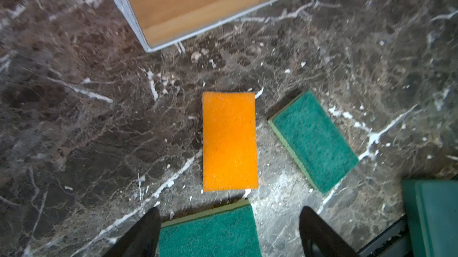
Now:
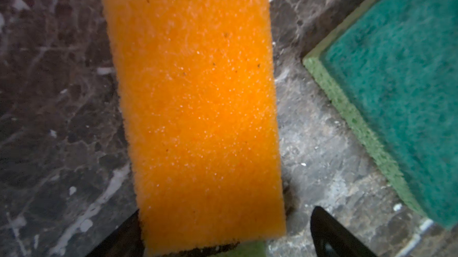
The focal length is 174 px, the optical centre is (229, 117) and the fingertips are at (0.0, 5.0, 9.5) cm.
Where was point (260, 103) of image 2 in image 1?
[251, 135]
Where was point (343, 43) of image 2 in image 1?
[279, 117]
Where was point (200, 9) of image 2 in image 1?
[232, 101]
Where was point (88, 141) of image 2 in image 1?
[179, 145]
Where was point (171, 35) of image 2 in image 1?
[222, 109]
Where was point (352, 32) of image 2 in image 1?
[282, 113]
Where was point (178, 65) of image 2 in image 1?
[223, 119]
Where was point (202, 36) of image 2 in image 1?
[232, 111]
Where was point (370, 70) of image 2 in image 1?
[289, 127]
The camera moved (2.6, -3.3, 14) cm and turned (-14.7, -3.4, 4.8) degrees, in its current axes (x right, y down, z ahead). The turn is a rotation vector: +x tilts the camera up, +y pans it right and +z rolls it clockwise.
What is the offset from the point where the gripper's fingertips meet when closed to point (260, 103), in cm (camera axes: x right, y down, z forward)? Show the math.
Match in image 1: (251, 135)
Lens distortion: small, but non-square pixels can throw off triangulation
Depth by eye ≈ 8.1 cm
Right of the camera = (x − centre x) × depth / focal length = (260 − 229) × 8.1 / 174 = 1.4 cm
Down from the camera = (y − centre y) × depth / focal length = (103 − 117) × 8.1 / 174 = -0.7 cm
From the fingertips = (right, down, depth) − fingertips = (1.4, -0.7, 8.1) − (0.0, 5.0, 9.5) = (1.4, -5.7, -1.4) cm
Between the fingers? no
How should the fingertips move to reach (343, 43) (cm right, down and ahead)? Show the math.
Match in image 1: (279, 117)
Lens distortion: small
With the camera's turn undone = (279, 117) rotated by (14.7, 3.4, -4.8) degrees = (290, 66)
Parallax in x = 290 − 343 = -53 px
Pixels from centre = 290 − 229 = 61 px
Depth = (focal length × move right − pixels from centre × move ahead) / parallax = (174 × 2.6 − 61 × 14) / (-53) = (452.4 − 854) / (-53) = -401.6 / (-53) = 7.6 cm
Right of the camera ≈ 5.0 cm
Down from the camera ≈ -3.0 cm
From the fingertips = (right, down, depth) − fingertips = (5.0, -3.0, 7.6) − (0.0, 5.0, 9.5) = (5.0, -8.0, -1.9) cm
Between the fingers? no
